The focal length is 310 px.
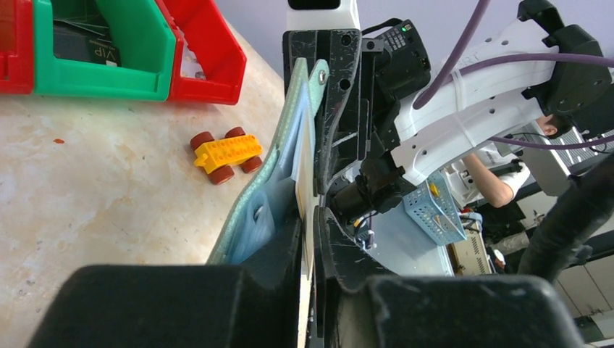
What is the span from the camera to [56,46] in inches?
11.38

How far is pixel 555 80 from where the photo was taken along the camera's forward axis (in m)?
0.340

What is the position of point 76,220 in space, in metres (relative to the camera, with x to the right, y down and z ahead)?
(-0.186, 0.037, 0.244)

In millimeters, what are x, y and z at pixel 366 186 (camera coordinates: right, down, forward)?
(90, 21, 517)

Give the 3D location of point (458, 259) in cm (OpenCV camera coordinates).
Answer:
(147.7, 85.8, 313.7)

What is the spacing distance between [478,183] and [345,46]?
1.356 meters

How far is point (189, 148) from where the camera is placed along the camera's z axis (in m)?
0.376

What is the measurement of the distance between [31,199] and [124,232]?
68 mm

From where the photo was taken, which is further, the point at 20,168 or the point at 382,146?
the point at 382,146

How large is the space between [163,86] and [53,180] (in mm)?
140

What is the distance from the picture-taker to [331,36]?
8.96 inches

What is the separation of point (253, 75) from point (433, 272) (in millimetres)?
662

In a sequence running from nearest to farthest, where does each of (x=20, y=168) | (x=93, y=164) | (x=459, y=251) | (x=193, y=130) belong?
(x=20, y=168), (x=93, y=164), (x=193, y=130), (x=459, y=251)

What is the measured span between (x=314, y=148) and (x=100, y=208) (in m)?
0.197

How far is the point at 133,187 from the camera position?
296mm

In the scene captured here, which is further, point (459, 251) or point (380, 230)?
point (459, 251)

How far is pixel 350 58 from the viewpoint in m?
0.222

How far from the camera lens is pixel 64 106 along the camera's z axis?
28.1cm

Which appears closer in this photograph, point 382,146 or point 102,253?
point 102,253

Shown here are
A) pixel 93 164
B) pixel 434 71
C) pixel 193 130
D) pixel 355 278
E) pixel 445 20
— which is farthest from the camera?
pixel 445 20

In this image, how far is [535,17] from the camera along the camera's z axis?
13.32 inches

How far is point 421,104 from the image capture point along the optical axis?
346mm

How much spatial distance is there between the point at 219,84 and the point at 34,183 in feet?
0.770
